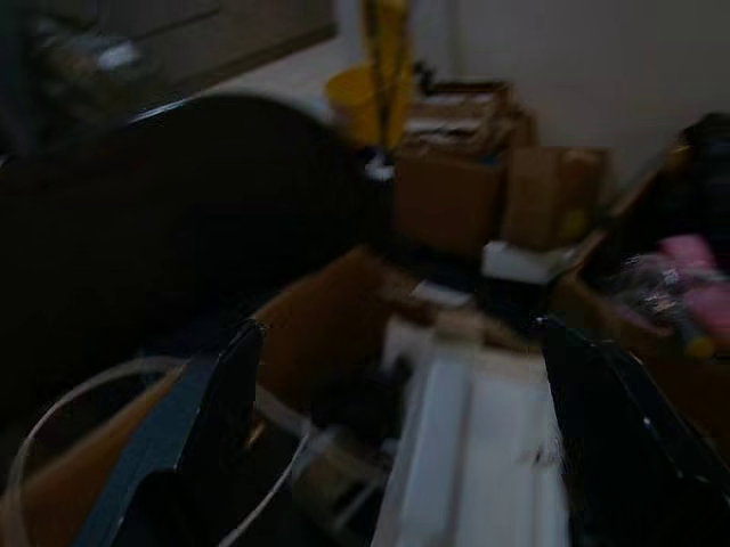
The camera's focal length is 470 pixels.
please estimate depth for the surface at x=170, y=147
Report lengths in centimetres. That's 36.4 cm.
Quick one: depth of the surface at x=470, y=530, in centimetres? The camera is 26.8 cm from the surface at x=470, y=530.
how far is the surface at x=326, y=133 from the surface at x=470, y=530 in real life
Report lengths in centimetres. Straight line: 32.3 cm.
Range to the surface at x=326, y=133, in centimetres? Somewhere near 41.1 cm.
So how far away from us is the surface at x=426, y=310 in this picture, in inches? Close to 15.0 in.
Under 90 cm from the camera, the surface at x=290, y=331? Yes
